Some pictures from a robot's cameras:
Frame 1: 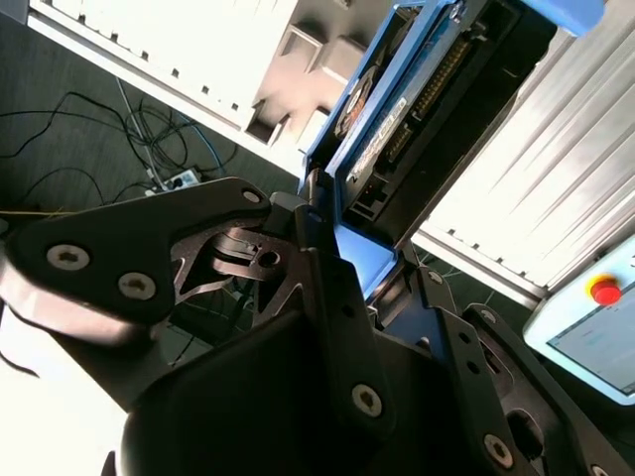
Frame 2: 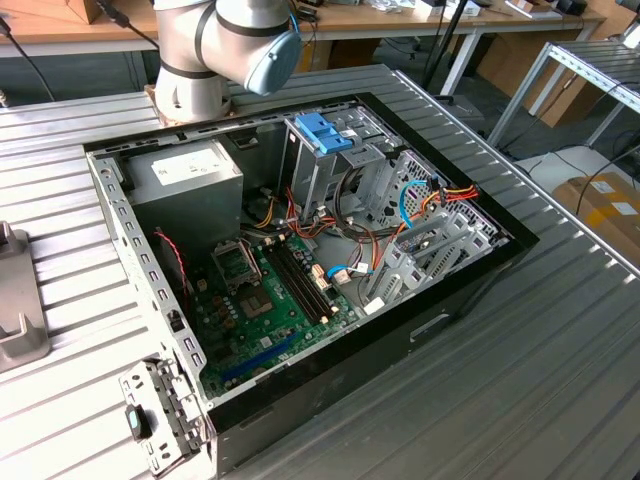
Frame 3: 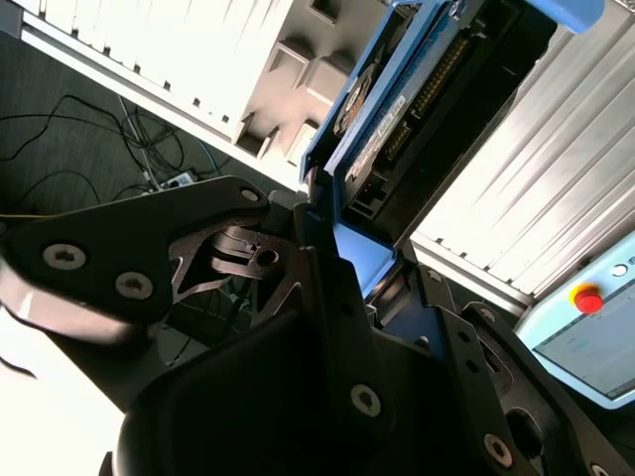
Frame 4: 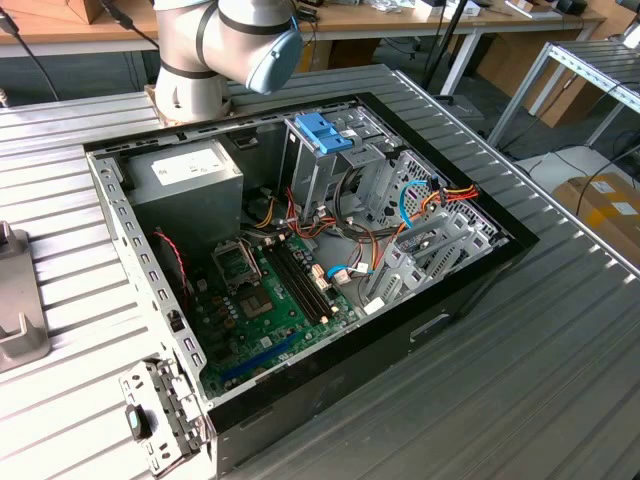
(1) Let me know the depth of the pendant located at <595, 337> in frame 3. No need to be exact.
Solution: roughly 53 centimeters
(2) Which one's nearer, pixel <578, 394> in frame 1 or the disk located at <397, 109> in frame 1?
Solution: the disk located at <397, 109> in frame 1
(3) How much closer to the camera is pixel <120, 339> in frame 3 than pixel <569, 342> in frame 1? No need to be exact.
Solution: 47 centimeters
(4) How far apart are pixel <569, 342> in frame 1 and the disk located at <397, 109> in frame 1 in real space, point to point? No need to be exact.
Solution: roughly 56 centimeters
